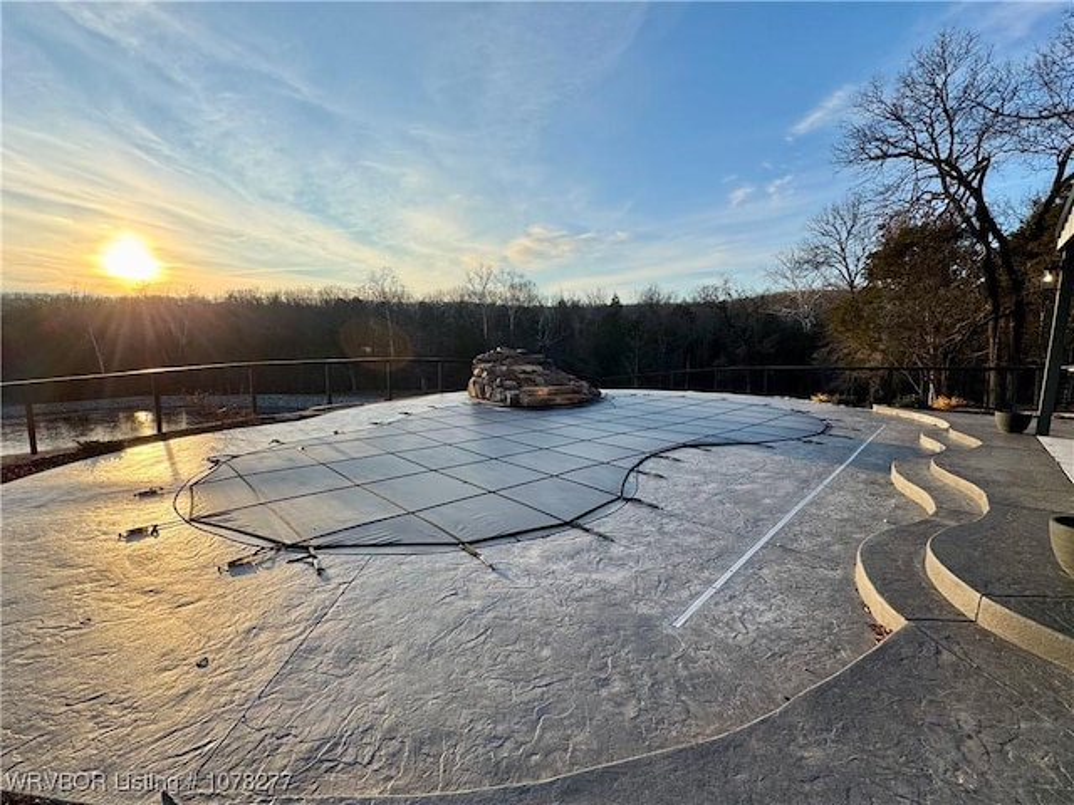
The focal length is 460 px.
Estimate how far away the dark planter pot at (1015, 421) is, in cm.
471.5
